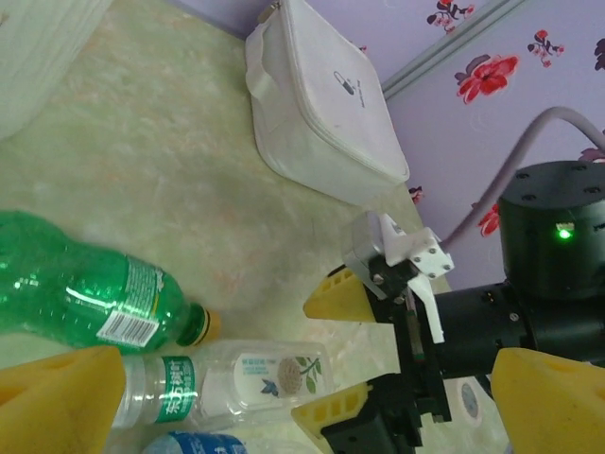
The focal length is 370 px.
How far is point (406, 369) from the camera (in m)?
0.210
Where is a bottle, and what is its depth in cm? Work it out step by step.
Location: (236, 382)
Opposite edges: (213, 343), (226, 427)
Apparent size = √((226 − 213)² + (427 − 343)²) = 85 px
Physical size ≈ 5.3 cm
Distance from the camera = focal length × physical size / apparent size = 370 × 5.3 / 85 = 23.1 cm
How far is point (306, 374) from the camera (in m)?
0.278
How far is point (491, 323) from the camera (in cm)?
22.6
